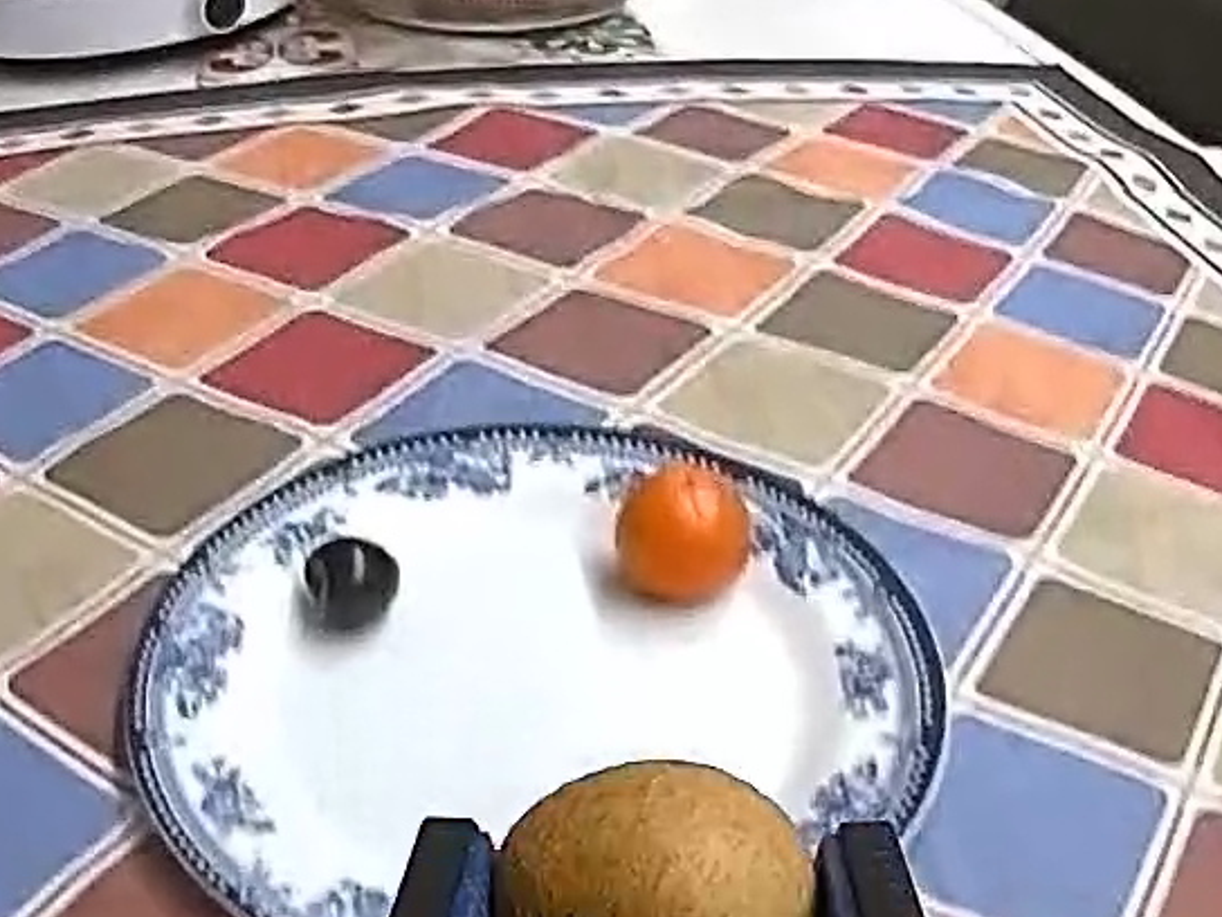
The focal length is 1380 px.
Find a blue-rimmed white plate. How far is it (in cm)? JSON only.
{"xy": [448, 763], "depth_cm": 34.8}
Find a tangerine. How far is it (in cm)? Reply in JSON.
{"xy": [684, 531], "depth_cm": 39.0}
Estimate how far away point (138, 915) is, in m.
0.303
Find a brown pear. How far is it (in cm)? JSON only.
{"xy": [661, 902], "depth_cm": 10.6}
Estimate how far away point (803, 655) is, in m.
0.385
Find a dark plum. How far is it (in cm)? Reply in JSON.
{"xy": [351, 583], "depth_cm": 37.7}
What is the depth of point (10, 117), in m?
0.705
